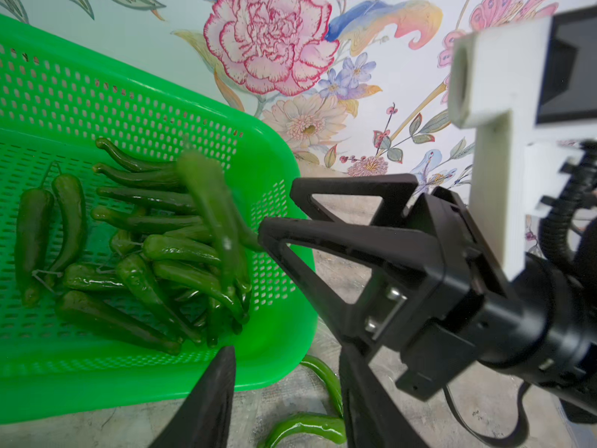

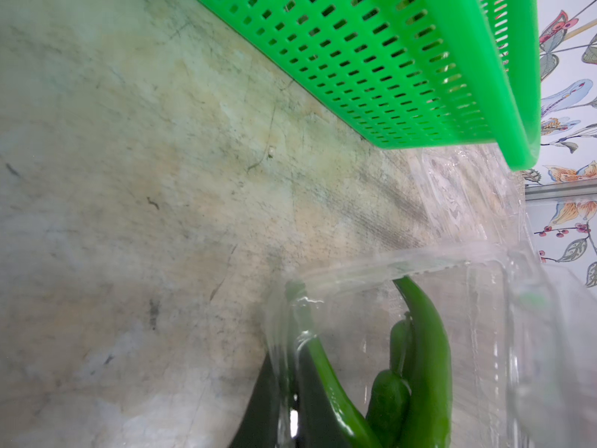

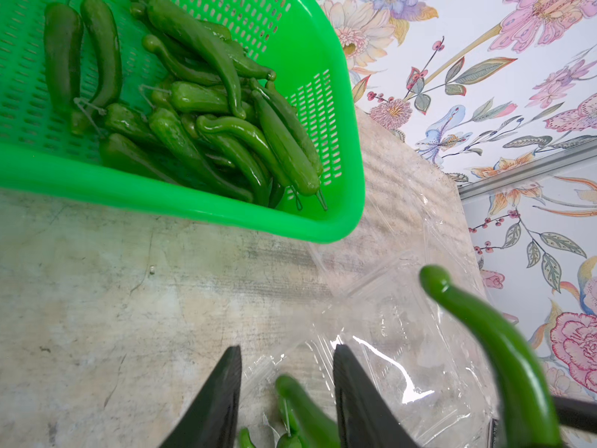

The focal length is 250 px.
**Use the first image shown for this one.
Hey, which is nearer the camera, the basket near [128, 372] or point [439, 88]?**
That would be the basket near [128, 372].

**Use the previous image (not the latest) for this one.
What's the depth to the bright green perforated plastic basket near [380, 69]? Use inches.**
Depth: 4.9 inches.

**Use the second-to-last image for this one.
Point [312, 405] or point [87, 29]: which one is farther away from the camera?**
Point [87, 29] sits farther back.

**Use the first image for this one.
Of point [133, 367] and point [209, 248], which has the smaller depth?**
Point [133, 367], I think.

